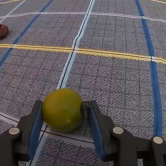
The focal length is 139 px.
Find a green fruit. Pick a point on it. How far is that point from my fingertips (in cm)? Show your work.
Where the fingertips would meet: at (66, 107), depth ~ 12.9 cm
Green fruit: at (62, 110), depth ~ 10.1 cm
Ahead = object depth - fingertip depth = 10.1 - 12.9 = -2.8 cm
Right of the fingertips ~ -0.3 cm
Down from the fingertips ~ -0.6 cm
Total distance = sqrt(ahead**2 + right**2 + down**2) = sqrt((-2.8)**2 + (-0.3)**2 + (-0.6)**2) = 2.9 cm
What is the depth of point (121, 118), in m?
0.117
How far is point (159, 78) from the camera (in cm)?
13.4
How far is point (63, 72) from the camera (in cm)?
16.4
